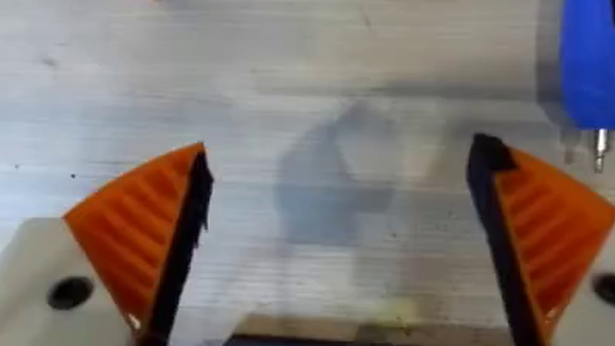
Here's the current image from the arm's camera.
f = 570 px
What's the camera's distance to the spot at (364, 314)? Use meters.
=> ~0.36 metres
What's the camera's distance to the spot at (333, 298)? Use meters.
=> ~0.37 metres
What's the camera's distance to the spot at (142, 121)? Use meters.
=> ~0.38 metres
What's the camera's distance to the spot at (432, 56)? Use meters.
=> ~0.35 metres
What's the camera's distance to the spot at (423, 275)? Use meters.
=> ~0.36 metres
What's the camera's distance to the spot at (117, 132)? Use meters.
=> ~0.38 metres
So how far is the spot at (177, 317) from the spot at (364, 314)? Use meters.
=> ~0.12 metres
